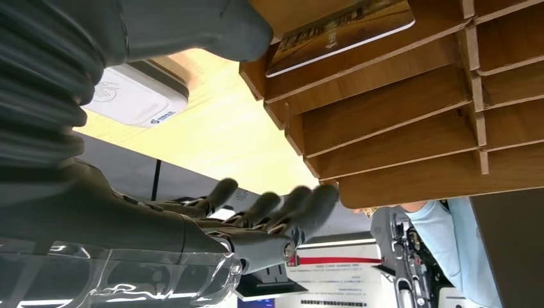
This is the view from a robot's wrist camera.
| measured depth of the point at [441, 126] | 17 centimeters |
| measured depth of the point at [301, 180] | 60 centimeters |
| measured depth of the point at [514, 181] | 16 centimeters |
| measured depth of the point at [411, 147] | 18 centimeters |
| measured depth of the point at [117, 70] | 23 centimeters |
